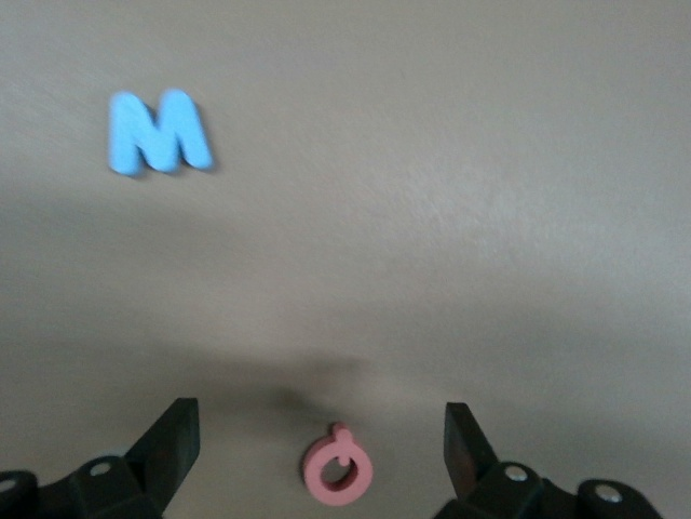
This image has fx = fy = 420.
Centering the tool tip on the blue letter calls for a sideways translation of 5.9 cm left.
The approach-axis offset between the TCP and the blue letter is 1.6 cm.
